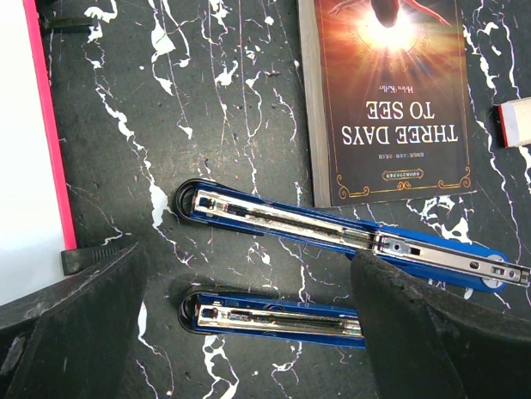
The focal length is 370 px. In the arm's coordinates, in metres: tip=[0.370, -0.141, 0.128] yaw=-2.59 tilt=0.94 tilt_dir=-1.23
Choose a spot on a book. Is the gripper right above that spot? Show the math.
Book: pixel (383, 52)
Going straight down, the gripper lands at: (203, 240)
Gap right in the image ≈ 0.132 m
Gap up in the image ≈ 0.142 m
Image right, in the arm's axes = (cos(yaw), sin(yaw)) = (cos(-2.59), sin(-2.59)) = (-0.852, -0.524)
Image up, in the arm's axes = (-sin(yaw), cos(yaw)) = (0.524, -0.852)
Move = gap right * image right + gap up * image up = 0.132 * (-0.852, -0.524) + 0.142 * (0.524, -0.852) = (-0.038, -0.190) m
Target = tip + move = (0.370, -0.141) + (-0.038, -0.190) = (0.332, -0.331) m
Length of the move = sqrt((-0.038)^2 + (-0.190)^2) = 0.194 m
Lined up (within 0.02 m)? 0.194 >= 0.02, so no
